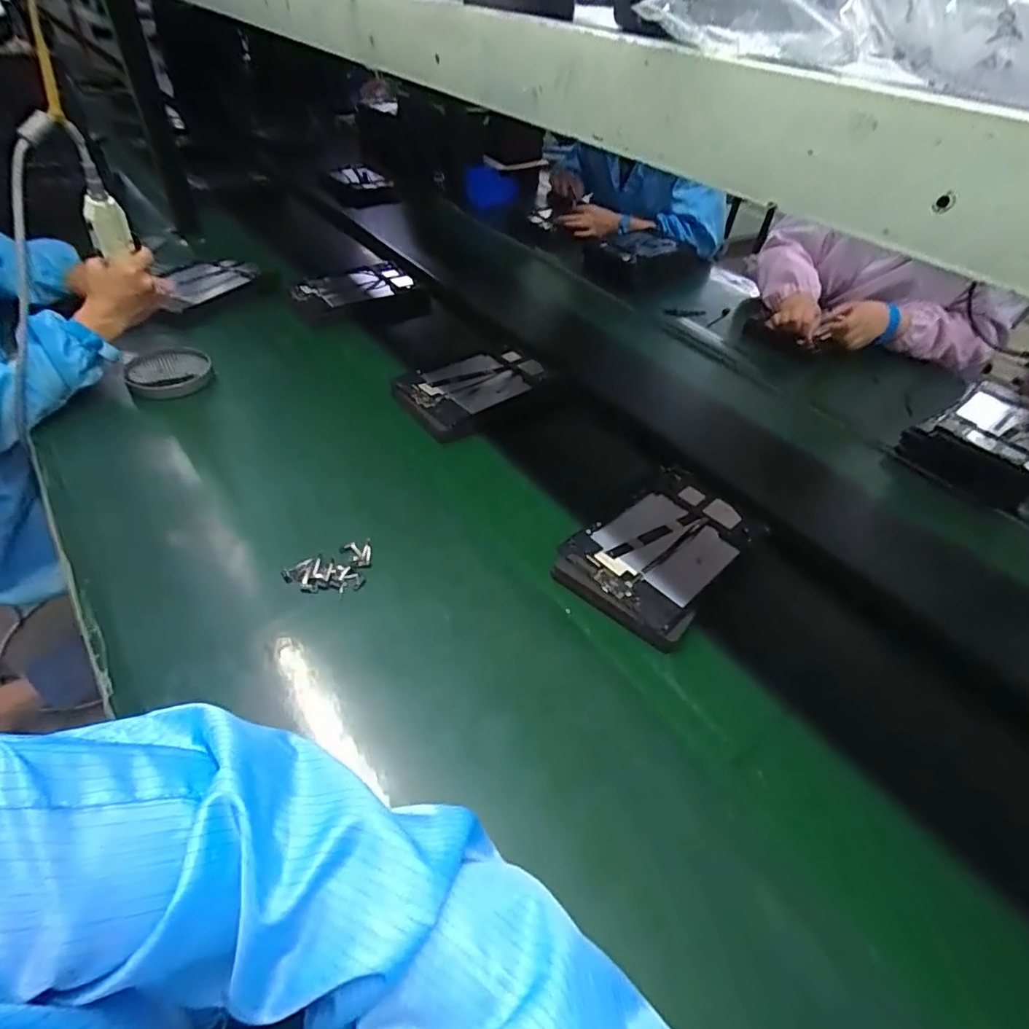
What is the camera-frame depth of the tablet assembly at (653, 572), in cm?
65.5
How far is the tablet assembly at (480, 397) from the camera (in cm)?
86.6
